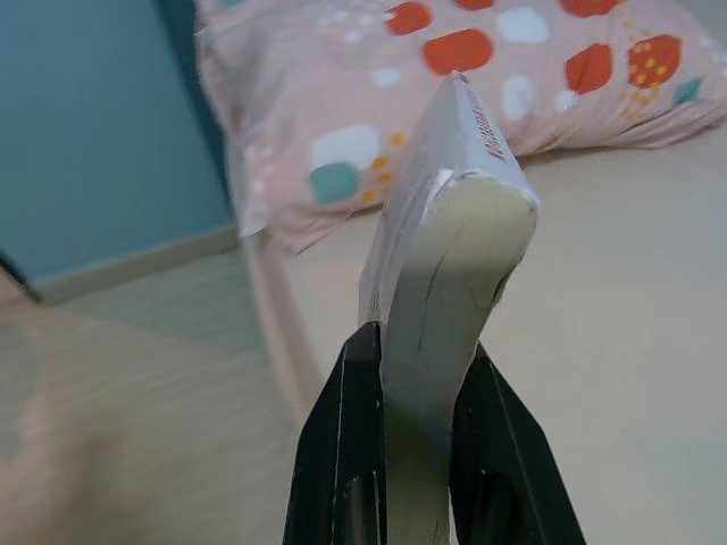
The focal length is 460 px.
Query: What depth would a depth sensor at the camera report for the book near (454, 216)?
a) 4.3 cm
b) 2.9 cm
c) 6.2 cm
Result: c) 6.2 cm
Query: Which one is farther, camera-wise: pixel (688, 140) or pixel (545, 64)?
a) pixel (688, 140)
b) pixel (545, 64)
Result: a) pixel (688, 140)
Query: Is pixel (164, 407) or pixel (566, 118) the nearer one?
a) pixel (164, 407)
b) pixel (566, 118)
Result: b) pixel (566, 118)
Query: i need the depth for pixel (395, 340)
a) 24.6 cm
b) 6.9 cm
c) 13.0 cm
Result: b) 6.9 cm
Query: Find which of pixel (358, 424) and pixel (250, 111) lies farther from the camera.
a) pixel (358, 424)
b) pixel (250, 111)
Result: b) pixel (250, 111)
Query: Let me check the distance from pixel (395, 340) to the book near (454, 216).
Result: 2.0 cm.
